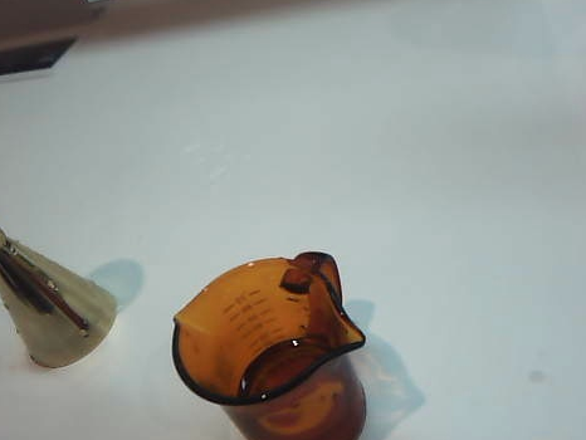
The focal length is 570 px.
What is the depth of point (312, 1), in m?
0.477
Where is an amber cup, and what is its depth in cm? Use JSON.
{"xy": [260, 340], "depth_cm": 23.0}
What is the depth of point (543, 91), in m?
0.312
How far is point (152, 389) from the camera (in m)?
0.266
